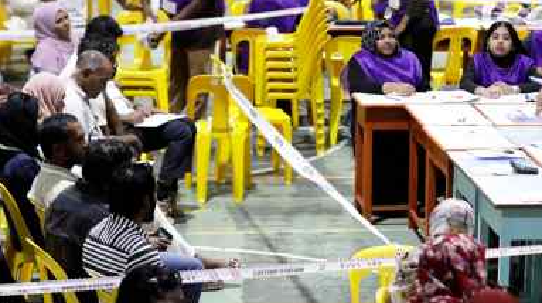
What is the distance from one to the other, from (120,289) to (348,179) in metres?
4.39

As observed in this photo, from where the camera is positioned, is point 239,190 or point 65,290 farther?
point 239,190

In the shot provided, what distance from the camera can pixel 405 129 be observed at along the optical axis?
8.25 metres

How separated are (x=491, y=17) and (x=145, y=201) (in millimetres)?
5632

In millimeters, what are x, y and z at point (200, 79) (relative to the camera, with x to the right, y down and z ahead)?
(-402, -406, 8720)

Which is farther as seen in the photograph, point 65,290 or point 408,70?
point 408,70

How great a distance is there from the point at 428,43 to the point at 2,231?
3451mm

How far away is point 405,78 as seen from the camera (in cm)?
865

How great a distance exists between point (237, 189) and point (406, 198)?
0.99m

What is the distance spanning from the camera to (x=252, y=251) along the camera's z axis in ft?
25.5

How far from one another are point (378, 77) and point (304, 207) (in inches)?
33.2

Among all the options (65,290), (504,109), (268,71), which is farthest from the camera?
(268,71)

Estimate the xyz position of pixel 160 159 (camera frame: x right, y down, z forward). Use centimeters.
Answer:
(-68, 5, 942)

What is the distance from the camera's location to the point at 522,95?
826 centimetres

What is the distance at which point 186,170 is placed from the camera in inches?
326

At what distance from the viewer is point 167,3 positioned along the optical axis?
979 cm

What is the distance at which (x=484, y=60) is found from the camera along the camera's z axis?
8483mm

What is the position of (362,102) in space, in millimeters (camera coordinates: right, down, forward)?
(495, -263, 8238)

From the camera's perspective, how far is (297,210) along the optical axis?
857 centimetres

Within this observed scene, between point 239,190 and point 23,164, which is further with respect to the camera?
point 239,190

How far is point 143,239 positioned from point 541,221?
176 cm

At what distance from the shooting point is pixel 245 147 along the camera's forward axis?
874 centimetres

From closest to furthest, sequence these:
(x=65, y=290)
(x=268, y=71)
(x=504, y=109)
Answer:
(x=65, y=290)
(x=504, y=109)
(x=268, y=71)
